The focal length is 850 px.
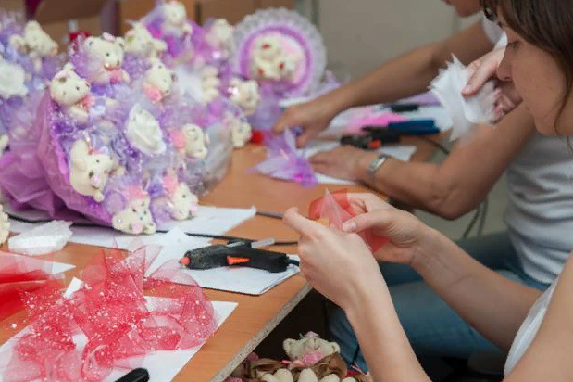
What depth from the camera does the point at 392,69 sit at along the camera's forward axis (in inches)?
90.8

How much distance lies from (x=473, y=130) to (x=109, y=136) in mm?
708

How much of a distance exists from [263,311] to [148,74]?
584 millimetres

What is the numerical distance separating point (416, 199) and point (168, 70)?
1.97ft

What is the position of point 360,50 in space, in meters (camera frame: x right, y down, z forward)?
(0.42, -0.79, 4.82)

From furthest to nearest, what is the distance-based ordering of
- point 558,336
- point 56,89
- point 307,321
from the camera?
1. point 307,321
2. point 56,89
3. point 558,336

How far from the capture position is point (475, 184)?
1.77 meters

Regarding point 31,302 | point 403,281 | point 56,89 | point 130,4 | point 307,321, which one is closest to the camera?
point 31,302

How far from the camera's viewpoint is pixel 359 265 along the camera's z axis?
113 cm

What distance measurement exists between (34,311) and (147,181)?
1.38 feet

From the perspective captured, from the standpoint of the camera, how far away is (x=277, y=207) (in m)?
1.73

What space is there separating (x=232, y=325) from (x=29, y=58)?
90cm

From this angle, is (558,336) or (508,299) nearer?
(558,336)

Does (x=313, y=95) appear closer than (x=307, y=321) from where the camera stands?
No

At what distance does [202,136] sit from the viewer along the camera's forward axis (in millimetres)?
1702

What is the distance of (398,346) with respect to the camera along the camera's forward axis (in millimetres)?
1069

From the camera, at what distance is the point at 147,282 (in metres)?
1.31

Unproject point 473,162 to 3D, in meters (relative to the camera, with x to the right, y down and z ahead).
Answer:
(0.38, -0.06, 1.74)

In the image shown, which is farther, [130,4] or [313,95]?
[130,4]

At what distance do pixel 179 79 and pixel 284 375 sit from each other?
89 cm

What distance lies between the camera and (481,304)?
1430mm

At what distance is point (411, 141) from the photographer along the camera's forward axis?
225 cm

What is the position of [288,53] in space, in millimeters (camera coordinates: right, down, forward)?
(5, -368, 2283)
